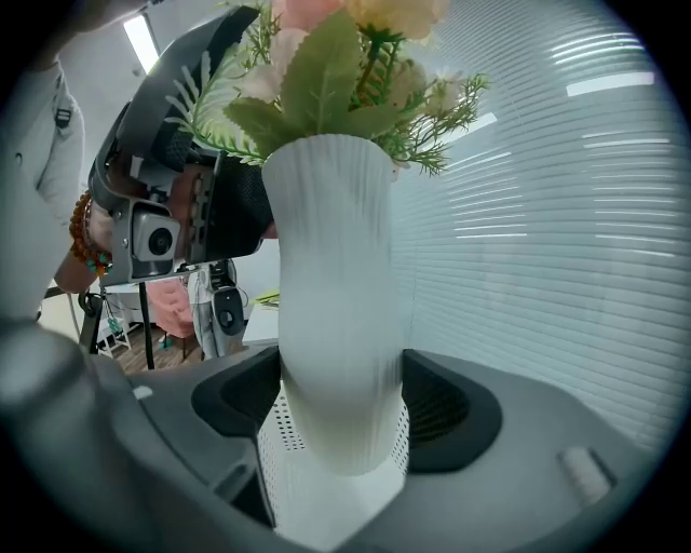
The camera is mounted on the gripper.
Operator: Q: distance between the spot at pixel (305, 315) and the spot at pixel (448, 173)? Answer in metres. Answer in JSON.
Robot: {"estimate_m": 0.547}
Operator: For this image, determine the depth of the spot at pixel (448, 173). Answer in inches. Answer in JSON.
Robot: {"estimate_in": 15.2}
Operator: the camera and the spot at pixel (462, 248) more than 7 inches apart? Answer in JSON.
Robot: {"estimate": true}
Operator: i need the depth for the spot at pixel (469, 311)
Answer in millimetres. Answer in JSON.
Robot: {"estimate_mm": 371}
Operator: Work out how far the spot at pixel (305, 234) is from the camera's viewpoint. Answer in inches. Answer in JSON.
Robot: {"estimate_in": 2.7}
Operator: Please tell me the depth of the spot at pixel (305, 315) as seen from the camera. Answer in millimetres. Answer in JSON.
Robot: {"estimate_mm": 70}
